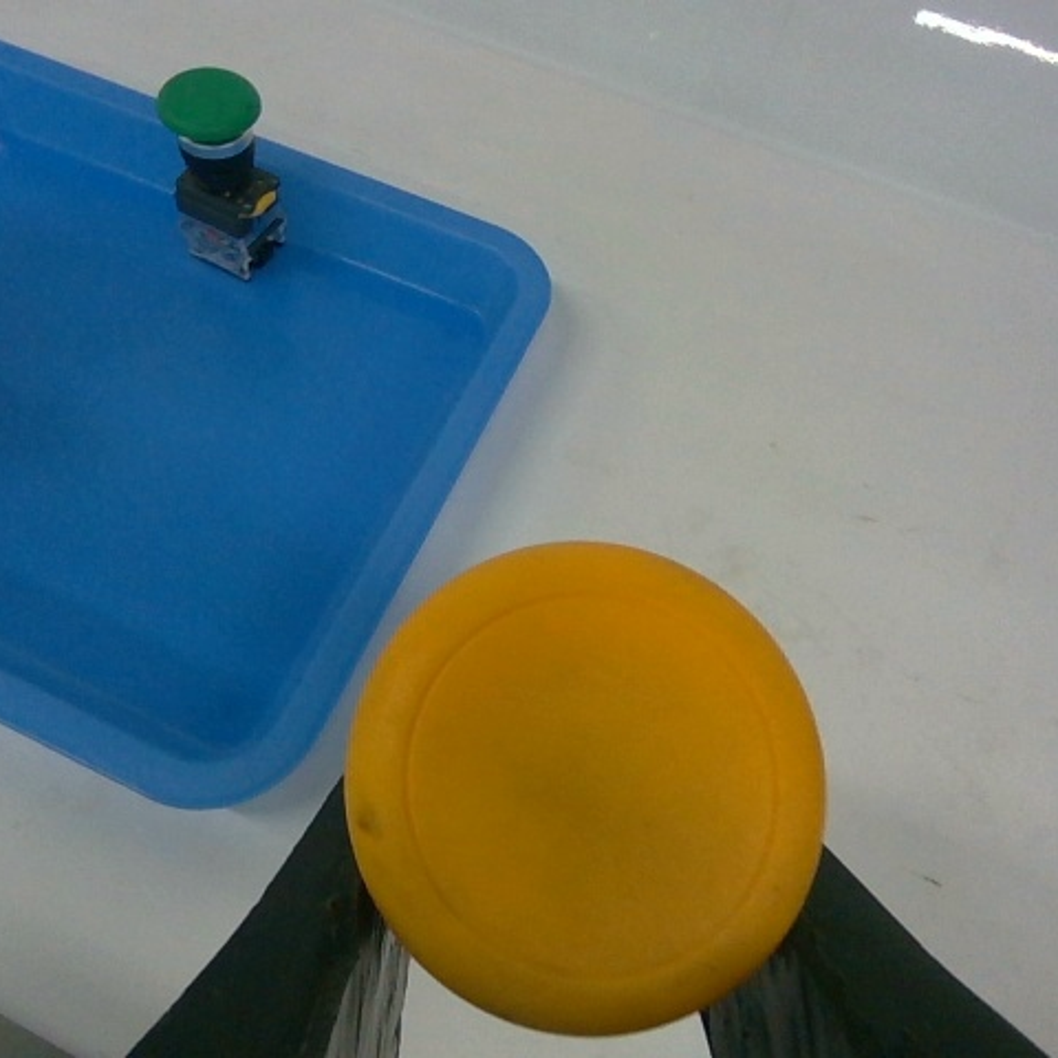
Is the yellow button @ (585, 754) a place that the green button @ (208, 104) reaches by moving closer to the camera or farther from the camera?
Closer

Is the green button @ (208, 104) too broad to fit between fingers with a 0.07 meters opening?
Nope

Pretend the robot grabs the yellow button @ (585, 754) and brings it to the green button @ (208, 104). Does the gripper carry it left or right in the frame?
Left

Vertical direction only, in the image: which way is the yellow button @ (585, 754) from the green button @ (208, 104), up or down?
Down

